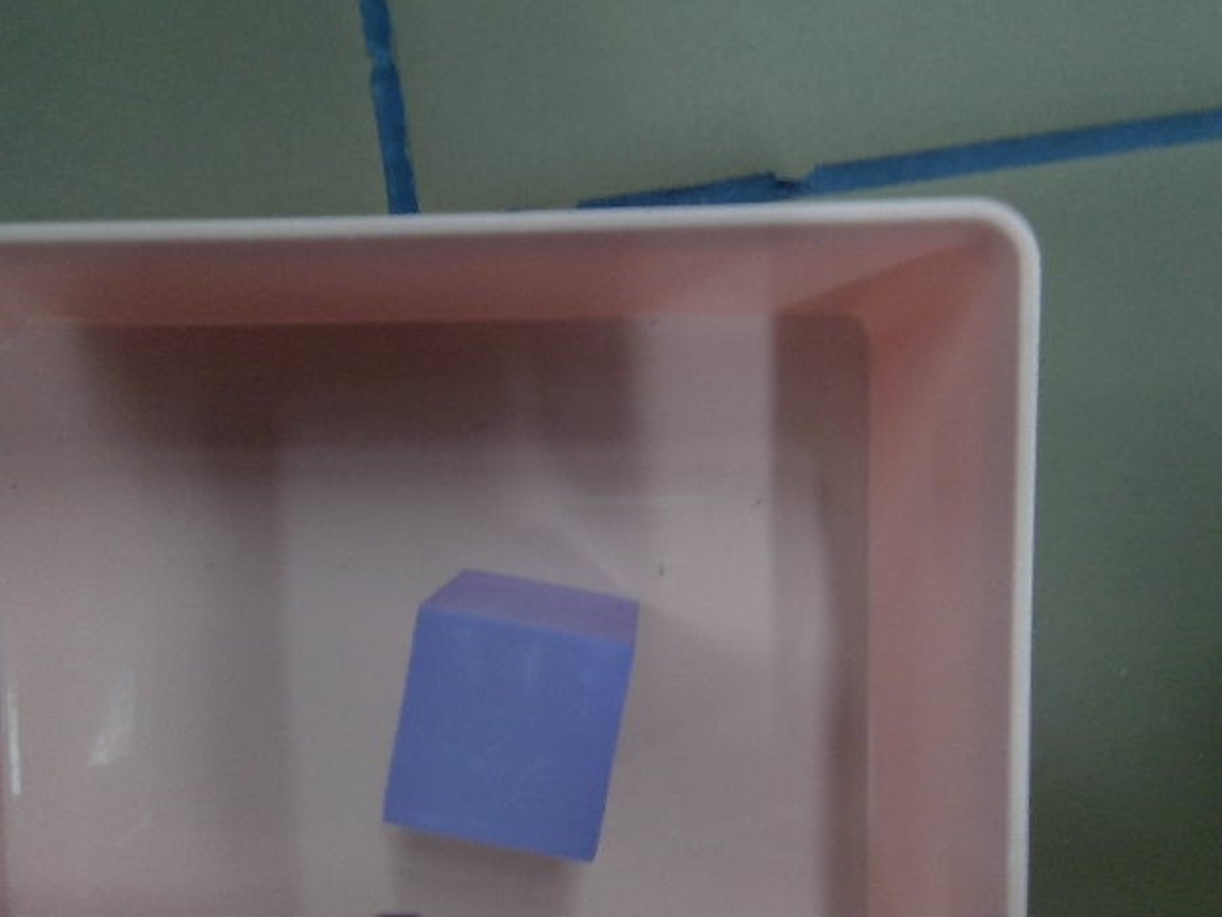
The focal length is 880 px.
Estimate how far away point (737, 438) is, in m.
0.30
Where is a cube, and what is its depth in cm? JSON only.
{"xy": [520, 669], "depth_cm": 24.1}
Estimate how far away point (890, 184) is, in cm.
29.5
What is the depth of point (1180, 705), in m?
0.30
